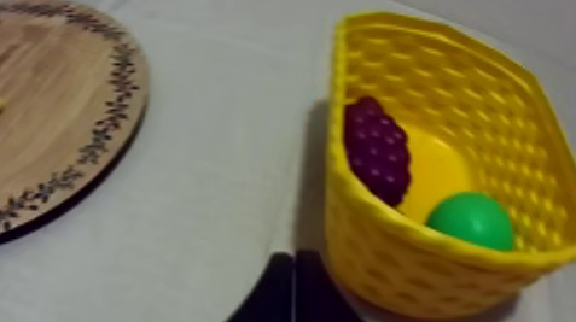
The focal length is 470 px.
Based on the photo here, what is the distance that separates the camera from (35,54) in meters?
0.382

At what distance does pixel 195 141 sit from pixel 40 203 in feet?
0.425

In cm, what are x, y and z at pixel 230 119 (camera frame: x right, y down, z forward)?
(-4.8, -3.4, 38.3)

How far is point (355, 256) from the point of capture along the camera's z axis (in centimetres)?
25.7

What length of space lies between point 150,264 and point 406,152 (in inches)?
7.79

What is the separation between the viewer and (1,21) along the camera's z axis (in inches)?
15.87

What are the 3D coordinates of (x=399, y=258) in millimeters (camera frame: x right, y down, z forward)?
(56, 50, 230)

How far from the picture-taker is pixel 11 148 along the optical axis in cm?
30.8

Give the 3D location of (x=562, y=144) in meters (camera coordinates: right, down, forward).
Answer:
(0.197, -0.012, 0.296)

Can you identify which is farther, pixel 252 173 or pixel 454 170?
pixel 454 170

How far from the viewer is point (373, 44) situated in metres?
0.367

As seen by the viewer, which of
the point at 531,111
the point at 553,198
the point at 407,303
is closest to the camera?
the point at 407,303

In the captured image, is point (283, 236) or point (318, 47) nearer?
point (283, 236)

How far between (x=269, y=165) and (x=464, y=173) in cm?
17.3

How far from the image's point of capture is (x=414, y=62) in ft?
1.255

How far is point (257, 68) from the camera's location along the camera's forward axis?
1.432 feet

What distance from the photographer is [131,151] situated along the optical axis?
33.8cm

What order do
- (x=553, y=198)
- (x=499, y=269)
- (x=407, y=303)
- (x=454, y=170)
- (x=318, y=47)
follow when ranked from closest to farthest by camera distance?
(x=499, y=269)
(x=407, y=303)
(x=553, y=198)
(x=454, y=170)
(x=318, y=47)

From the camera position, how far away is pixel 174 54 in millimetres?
426

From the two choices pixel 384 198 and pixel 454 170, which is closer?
pixel 384 198

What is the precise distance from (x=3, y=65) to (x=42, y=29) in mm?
60

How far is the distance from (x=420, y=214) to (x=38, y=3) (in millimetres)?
431

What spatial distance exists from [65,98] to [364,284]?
27.2 cm
